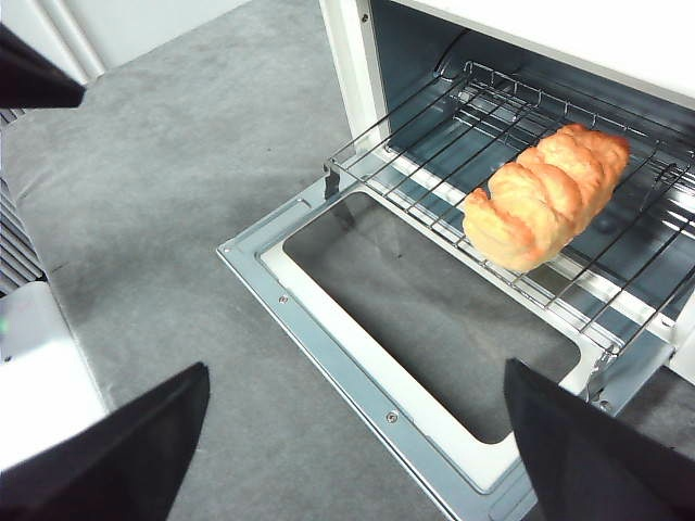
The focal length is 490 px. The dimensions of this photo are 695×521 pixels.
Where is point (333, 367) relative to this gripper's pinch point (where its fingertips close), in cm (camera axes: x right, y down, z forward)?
(-1.6, 4.6, 21.5)

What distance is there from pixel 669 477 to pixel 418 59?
0.395m

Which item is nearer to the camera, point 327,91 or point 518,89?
point 518,89

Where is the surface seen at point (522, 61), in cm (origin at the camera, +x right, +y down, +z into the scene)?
(14.7, -17.4, 43.3)

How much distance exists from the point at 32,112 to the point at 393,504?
28.95 inches

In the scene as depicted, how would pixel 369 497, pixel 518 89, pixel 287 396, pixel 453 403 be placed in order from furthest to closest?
pixel 518 89 > pixel 287 396 > pixel 453 403 > pixel 369 497

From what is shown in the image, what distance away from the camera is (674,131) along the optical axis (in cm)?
36.4

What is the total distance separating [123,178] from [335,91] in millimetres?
270

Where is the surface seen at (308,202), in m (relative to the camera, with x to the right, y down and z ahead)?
(-0.042, -0.050, 0.434)

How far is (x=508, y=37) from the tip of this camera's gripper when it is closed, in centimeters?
19.7

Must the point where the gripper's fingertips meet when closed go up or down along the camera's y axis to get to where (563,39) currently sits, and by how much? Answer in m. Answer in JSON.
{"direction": "up", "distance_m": 0.129}

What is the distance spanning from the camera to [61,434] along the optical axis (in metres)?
0.376

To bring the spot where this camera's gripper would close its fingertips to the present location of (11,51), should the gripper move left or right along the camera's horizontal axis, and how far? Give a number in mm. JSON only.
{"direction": "left", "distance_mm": 112}

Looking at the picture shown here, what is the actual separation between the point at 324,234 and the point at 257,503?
0.231m

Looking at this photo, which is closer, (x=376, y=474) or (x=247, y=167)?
(x=376, y=474)

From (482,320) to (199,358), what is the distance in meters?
0.227

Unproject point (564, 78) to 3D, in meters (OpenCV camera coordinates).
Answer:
(0.176, -0.153, 0.416)

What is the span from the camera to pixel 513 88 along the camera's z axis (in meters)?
0.452

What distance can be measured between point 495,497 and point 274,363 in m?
0.185

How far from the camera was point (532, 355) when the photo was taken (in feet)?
1.138

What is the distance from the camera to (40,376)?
413 millimetres

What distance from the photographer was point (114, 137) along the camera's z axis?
0.627 m

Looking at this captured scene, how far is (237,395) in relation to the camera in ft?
1.218

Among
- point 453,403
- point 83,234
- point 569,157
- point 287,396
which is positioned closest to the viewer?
point 569,157

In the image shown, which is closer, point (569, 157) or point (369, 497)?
point (569, 157)

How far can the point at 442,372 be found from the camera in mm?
352

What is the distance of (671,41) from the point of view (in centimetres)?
19.5
